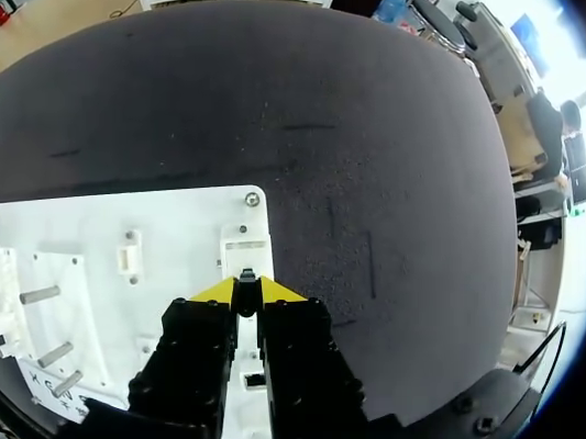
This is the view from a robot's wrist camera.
- Checking: how far is the white board located at column 94, row 248 from my camera right now, in inches?
- 4.7 inches
- Checking: how far is the white socket block located at column 245, row 248 from my camera right now, in inches?
- 5.1 inches
- Checking: how far is point column 330, row 271 from my camera right now, in inches?
- 6.7 inches
- Checking: how far is point column 128, row 355 from my camera right now, in inches?
- 4.7 inches
- Checking: how far is point column 104, row 57 from my camera right now, in inches?
- 5.1 inches
